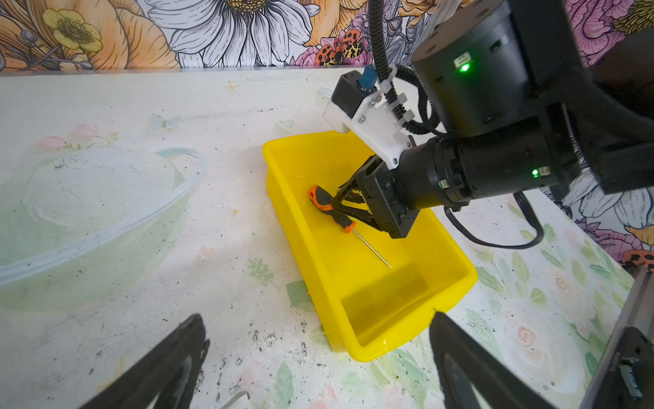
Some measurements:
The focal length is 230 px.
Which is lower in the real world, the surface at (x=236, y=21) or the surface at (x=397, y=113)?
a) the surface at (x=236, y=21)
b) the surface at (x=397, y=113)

a) the surface at (x=236, y=21)

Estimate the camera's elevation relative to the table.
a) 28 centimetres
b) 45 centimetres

a) 28 centimetres

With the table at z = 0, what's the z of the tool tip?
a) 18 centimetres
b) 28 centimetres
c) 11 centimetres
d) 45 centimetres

a) 18 centimetres

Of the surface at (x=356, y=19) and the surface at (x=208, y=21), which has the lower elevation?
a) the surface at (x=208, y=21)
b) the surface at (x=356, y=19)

a) the surface at (x=208, y=21)

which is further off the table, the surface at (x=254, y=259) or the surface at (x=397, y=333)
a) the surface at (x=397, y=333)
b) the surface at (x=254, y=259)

a) the surface at (x=397, y=333)

